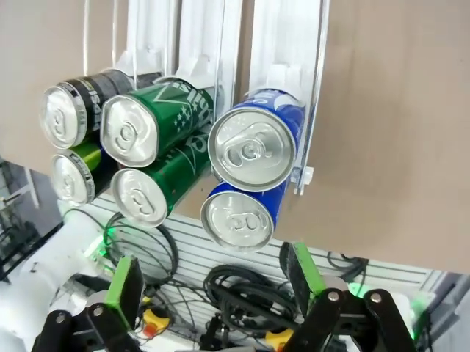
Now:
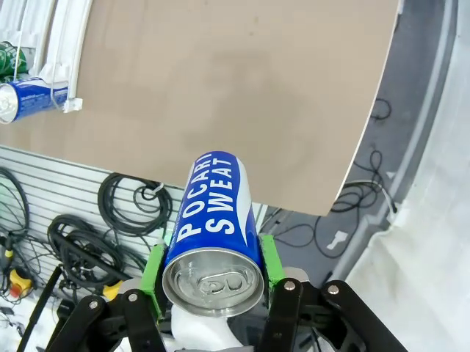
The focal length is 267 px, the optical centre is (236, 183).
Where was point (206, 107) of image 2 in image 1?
[468, 184]
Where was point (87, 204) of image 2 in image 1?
[262, 257]
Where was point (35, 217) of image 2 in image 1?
[187, 264]
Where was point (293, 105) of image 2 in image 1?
out of view
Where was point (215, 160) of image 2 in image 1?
out of view
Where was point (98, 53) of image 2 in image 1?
[344, 103]
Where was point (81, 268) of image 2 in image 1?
[243, 317]
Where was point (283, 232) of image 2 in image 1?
hidden
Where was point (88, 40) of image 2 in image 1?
[324, 80]
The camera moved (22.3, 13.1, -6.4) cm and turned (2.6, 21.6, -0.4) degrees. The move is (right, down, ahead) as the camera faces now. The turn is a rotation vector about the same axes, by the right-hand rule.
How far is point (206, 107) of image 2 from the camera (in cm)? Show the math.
Same point in image 1: (468, 184)
Lens distortion: too large to triangulate
Estimated depth ≈ 39.0 cm
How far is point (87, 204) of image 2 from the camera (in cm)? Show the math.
Same point in image 1: (262, 257)
Lens distortion: too large to triangulate
Estimated depth ≈ 60.2 cm
